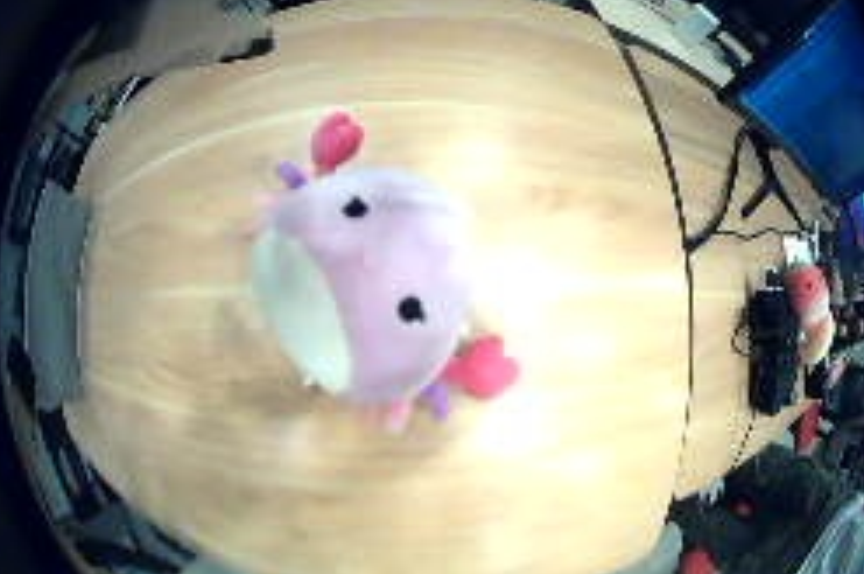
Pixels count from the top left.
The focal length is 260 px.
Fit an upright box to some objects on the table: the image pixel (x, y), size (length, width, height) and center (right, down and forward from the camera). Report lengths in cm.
1. pink axolotl plush toy: [358, 274], [15.9, 10.2, 9.1], [-3.1, -1.2, 14.2] cm

